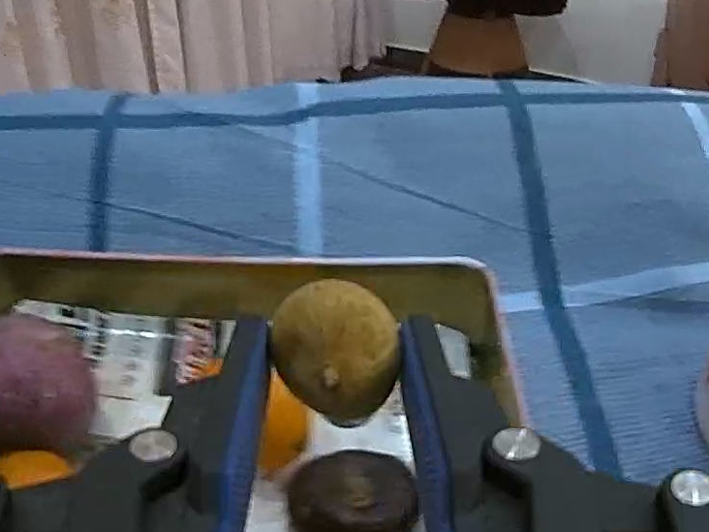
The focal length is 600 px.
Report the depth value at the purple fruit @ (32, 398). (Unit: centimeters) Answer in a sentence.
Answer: The distance between the lens and the purple fruit @ (32, 398) is 15.6cm.
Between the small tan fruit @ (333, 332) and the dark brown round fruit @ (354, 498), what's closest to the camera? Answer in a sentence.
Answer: From the camera's viewpoint, the closer of the small tan fruit @ (333, 332) and the dark brown round fruit @ (354, 498) is the small tan fruit.
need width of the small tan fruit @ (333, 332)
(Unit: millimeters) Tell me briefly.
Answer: Edge to edge, the small tan fruit @ (333, 332) spans 28mm.
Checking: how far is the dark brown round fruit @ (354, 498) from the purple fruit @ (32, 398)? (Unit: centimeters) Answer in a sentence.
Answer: The distance from the dark brown round fruit @ (354, 498) to the purple fruit @ (32, 398) is 9.9cm.
